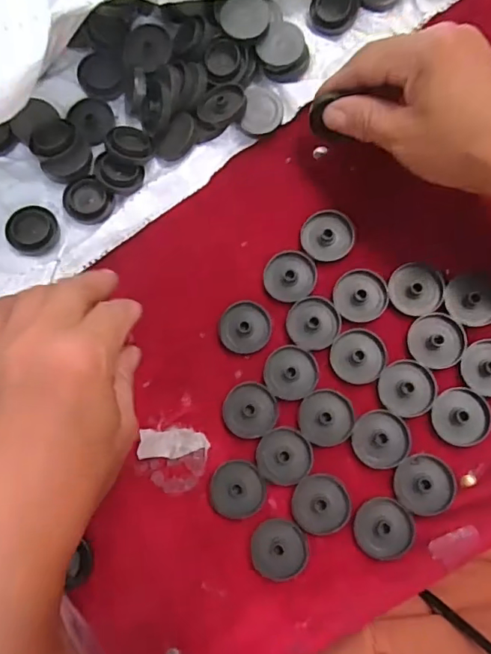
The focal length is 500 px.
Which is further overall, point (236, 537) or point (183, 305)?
point (183, 305)

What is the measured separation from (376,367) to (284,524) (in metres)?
0.108

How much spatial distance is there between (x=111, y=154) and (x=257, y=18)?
0.131 meters

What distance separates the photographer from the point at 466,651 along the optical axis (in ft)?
0.906

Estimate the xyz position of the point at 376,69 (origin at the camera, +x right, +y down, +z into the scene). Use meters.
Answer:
(0.069, -0.136, 0.266)

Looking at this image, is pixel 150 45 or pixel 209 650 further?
pixel 150 45

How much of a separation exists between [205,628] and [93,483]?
13.5 cm

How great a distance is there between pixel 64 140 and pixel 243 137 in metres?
0.117

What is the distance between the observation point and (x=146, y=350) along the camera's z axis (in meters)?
0.328

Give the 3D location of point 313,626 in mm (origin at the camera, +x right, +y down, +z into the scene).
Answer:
(39, 170, 285)

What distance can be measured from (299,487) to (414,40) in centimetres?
24.5

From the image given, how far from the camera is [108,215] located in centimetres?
33.5

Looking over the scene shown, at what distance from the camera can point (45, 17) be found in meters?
0.238

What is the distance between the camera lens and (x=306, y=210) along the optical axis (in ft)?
1.075

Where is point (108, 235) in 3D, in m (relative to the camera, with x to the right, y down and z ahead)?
(-0.091, -0.061, 0.333)

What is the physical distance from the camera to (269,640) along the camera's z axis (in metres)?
0.282

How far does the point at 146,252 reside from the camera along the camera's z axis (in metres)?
0.338

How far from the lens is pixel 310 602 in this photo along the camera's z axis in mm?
288

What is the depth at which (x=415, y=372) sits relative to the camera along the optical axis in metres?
0.300

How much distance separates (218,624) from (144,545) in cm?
6.1

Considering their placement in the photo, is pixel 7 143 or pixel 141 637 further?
pixel 7 143
